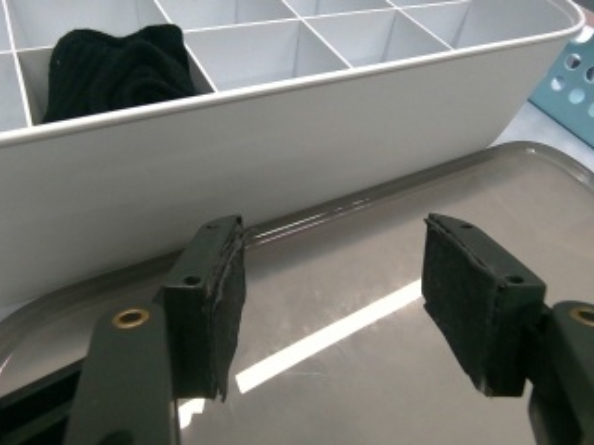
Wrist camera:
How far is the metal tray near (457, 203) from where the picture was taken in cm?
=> approximately 21.1 centimetres
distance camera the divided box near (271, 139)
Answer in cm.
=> approximately 13.7 centimetres
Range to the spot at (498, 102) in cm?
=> approximately 19.8 centimetres
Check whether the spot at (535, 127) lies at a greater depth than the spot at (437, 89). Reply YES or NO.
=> YES
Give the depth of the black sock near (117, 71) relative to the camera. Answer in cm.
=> approximately 13.0 centimetres
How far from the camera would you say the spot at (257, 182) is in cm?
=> approximately 15.2 centimetres
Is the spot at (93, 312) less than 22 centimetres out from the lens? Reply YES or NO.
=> YES
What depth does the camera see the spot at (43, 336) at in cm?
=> approximately 13.9 centimetres
